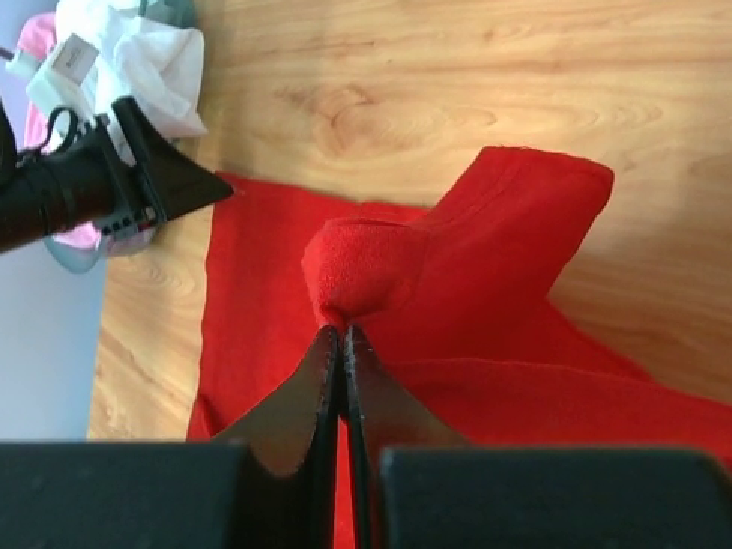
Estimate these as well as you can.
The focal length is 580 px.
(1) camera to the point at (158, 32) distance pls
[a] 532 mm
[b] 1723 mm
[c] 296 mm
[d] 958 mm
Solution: a
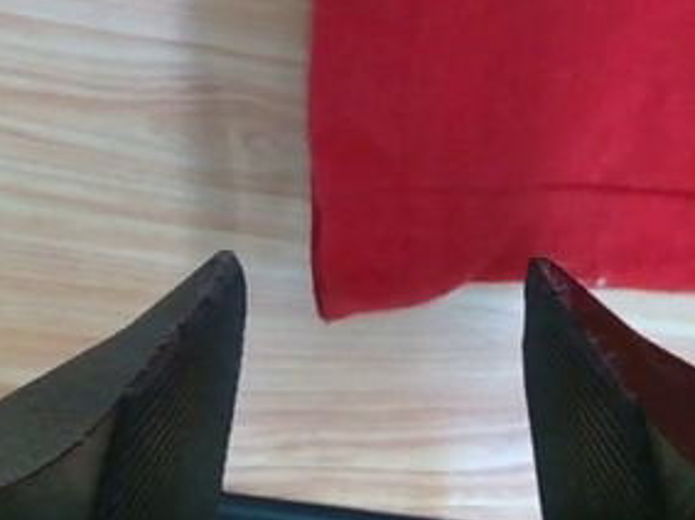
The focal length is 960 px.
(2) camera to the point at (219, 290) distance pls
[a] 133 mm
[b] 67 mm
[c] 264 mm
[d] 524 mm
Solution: a
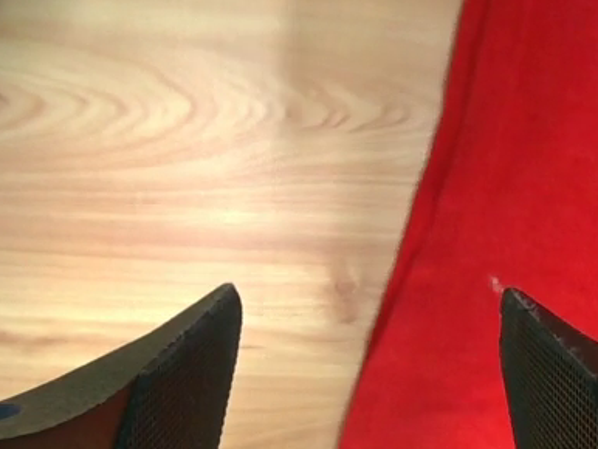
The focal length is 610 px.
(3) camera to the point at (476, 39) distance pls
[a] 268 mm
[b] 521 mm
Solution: a
